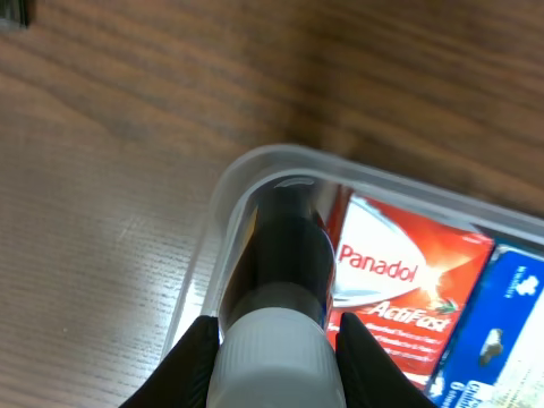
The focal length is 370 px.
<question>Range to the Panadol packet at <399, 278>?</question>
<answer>16.5 cm</answer>
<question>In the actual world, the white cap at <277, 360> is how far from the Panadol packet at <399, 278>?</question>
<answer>11.0 cm</answer>
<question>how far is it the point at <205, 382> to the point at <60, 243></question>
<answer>15.9 cm</answer>
